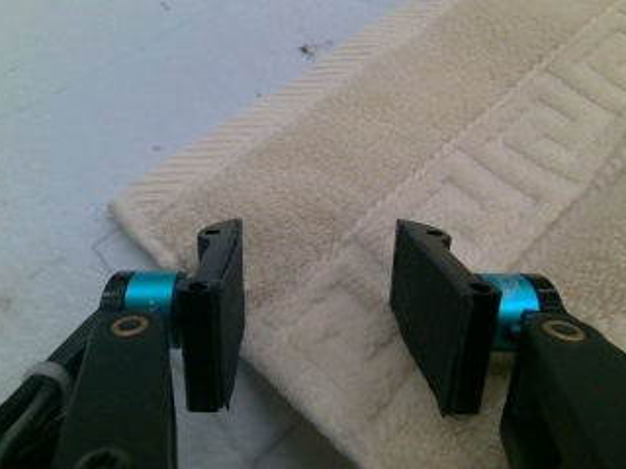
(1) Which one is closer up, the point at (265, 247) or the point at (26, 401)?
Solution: point at (26, 401)
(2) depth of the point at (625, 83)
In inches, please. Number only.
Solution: 6.4
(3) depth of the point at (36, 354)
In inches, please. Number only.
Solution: 4.0
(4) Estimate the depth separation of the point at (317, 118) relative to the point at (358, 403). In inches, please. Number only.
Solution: 1.4
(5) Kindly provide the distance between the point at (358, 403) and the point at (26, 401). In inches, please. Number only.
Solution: 2.9
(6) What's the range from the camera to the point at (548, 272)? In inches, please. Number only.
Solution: 4.2
